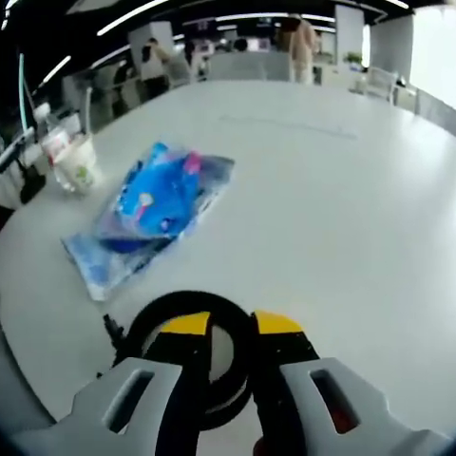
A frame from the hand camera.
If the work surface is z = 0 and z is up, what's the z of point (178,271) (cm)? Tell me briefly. Its height is 0 cm.
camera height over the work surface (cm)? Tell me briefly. It's 15 cm up.
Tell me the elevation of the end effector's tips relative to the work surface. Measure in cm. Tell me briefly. I'd estimate 2 cm.
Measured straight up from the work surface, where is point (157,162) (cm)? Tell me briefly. Its height is 4 cm.
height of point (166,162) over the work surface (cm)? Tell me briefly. Its height is 3 cm.
